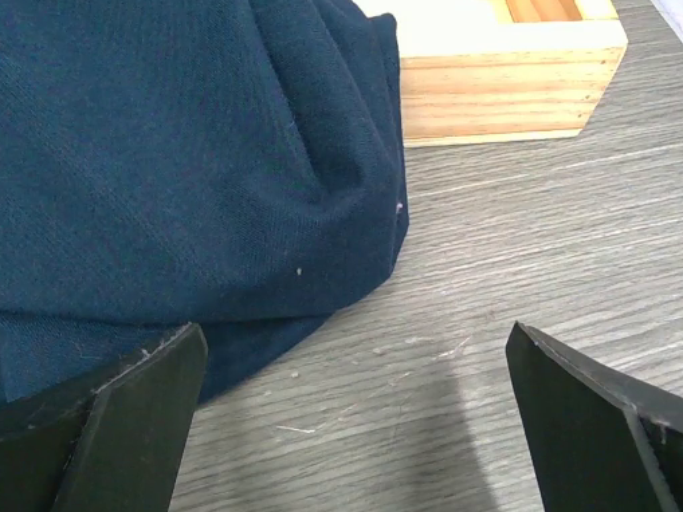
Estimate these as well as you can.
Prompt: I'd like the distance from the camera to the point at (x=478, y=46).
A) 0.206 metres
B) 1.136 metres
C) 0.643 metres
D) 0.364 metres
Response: A)

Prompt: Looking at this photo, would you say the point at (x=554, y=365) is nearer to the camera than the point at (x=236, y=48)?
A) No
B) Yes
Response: B)

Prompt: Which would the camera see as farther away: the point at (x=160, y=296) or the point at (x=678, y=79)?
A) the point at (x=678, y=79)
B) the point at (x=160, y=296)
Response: A)

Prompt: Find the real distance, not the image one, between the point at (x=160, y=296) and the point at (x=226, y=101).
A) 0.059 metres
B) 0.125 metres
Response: A)

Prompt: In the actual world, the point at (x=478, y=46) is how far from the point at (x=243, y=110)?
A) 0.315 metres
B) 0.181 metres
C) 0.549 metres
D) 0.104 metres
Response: D)

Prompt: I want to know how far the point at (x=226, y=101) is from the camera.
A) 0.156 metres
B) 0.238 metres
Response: A)

